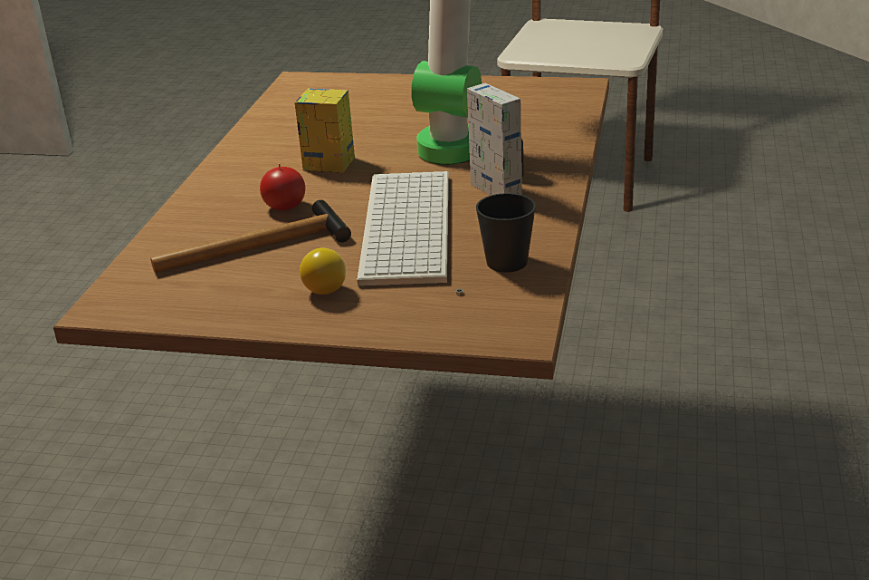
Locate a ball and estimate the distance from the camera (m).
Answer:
(322, 271), 1.582 m

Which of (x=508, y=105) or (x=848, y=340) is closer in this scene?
(x=508, y=105)

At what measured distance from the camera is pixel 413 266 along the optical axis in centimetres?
164.6

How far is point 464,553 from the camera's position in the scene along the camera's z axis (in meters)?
2.23

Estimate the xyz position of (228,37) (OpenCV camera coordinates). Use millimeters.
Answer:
(-943, -1154, 5161)

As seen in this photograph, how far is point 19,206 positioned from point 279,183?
221.4 cm

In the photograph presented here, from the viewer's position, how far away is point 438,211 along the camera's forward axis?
1796 mm

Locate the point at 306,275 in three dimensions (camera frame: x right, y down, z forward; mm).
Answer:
(-181, -21, 1590)

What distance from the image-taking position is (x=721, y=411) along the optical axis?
2582mm

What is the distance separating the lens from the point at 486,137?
1.82m

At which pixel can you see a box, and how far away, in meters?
(494,140), 1.807 meters

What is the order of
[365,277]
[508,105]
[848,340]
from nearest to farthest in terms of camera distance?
[365,277] → [508,105] → [848,340]

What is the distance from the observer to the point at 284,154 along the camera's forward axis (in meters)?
2.06

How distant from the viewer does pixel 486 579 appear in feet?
7.12

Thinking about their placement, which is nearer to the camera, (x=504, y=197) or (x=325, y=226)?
(x=504, y=197)

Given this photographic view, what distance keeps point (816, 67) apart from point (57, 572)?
11.334 feet

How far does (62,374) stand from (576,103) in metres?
1.50

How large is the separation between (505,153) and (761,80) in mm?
2856

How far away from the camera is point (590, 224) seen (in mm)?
3404
